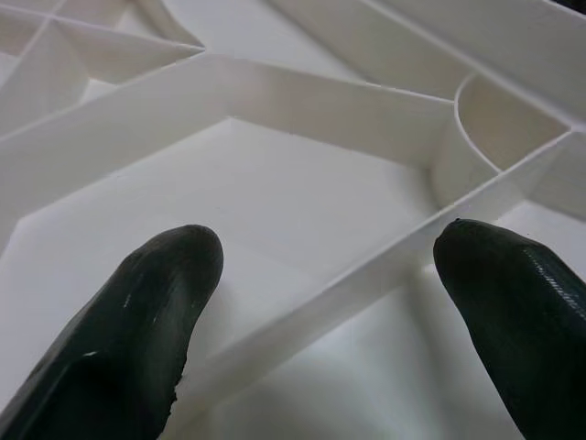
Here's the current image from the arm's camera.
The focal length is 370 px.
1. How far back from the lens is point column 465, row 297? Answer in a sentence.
It's roughly 8.7 centimetres from the lens.
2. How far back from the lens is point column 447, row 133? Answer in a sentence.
It's roughly 13.2 centimetres from the lens.
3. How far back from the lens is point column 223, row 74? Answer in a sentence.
It's roughly 16.1 centimetres from the lens.
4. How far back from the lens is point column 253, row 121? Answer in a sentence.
It's roughly 17.1 centimetres from the lens.
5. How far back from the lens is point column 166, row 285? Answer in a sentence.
It's roughly 7.1 centimetres from the lens.
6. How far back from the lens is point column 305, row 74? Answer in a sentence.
It's roughly 14.6 centimetres from the lens.
